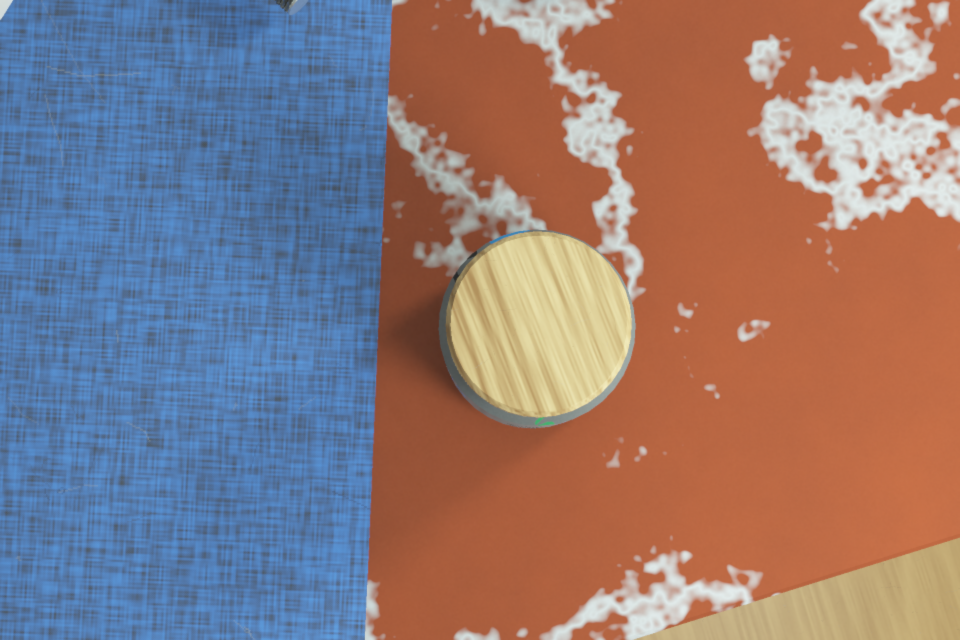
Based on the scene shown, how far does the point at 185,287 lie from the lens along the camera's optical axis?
0.751 meters

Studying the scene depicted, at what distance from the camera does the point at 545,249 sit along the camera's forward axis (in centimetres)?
65.5

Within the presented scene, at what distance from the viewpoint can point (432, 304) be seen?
0.751 metres

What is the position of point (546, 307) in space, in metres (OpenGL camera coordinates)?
(0.026, 0.005, -0.653)

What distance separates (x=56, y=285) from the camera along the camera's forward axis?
2.464 feet

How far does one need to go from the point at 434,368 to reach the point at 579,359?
11.4cm

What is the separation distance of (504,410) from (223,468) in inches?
6.12

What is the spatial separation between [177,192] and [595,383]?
0.226 metres

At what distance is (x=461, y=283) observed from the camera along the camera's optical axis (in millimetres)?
654

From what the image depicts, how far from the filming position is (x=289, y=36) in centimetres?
76.0

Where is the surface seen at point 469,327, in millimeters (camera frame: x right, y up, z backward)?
(-4, -3, -652)

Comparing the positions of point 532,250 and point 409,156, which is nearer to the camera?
point 532,250

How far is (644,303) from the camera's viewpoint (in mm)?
751

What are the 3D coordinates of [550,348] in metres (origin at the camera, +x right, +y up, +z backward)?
(0.028, -0.011, -0.652)

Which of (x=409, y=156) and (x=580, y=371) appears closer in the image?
(x=580, y=371)

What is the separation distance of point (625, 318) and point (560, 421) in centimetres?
5.1

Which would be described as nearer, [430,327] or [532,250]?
[532,250]

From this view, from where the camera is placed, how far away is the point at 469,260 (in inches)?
26.50

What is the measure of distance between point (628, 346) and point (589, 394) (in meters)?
0.025

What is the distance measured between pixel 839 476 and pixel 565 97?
8.31 inches

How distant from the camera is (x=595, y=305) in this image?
0.653m
